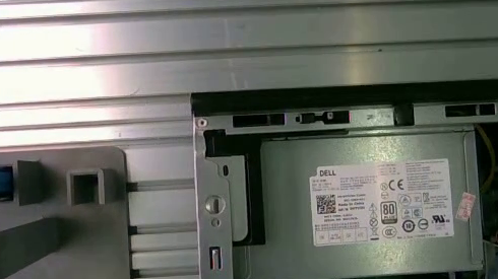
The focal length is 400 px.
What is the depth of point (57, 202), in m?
0.363
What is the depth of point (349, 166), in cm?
21.5
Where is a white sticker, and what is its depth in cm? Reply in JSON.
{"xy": [367, 203], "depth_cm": 21.5}
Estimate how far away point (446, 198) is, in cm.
21.6
